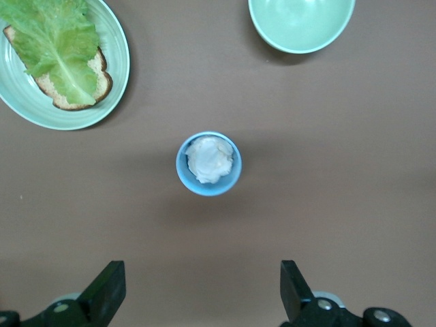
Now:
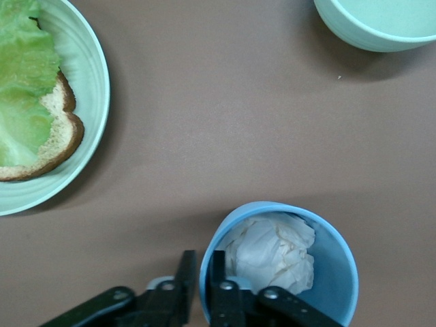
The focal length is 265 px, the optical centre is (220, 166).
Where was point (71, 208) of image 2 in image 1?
[105, 128]
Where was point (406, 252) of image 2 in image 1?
[291, 165]
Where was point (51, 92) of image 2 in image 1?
[93, 58]
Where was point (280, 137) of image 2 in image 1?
[228, 95]
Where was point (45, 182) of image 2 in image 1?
[91, 112]
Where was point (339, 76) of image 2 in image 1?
[267, 60]
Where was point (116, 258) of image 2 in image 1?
[132, 158]
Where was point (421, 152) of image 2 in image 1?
[308, 110]
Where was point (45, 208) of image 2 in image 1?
[92, 127]
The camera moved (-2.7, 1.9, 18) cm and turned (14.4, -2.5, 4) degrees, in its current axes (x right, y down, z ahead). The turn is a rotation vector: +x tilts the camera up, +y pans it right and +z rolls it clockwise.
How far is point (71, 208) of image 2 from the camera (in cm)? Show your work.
In image 1: (105, 128)
Lens distortion: small
With the camera's turn undone = (105, 128) rotated by (-14.4, 2.5, -4) degrees = (119, 203)
Shift in x = 119 − 71 = 48 px
Pixels from centre = 119 − 220 = -101 px
Depth = (focal length × move right − pixels from centre × move ahead) ÷ shift = (265 × (-2.7) − (-101) × 18) ÷ 48 = (-715.5 − (-1818)) ÷ 48 = 1102.5 ÷ 48 = 23.0 cm
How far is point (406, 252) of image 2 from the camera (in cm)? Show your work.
In image 1: (291, 165)
Lens distortion: small
With the camera's turn undone = (291, 165) rotated by (-14.4, 2.5, -4) degrees = (308, 228)
Shift in x = 308 − 406 = -98 px
Pixels from centre = 308 − 220 = 88 px
Depth = (focal length × move right − pixels from centre × move ahead) ÷ shift = (265 × (-2.7) − 88 × 18) ÷ (-98) = (-715.5 − 1584) ÷ (-98) = -2299.5 ÷ (-98) = 23.5 cm
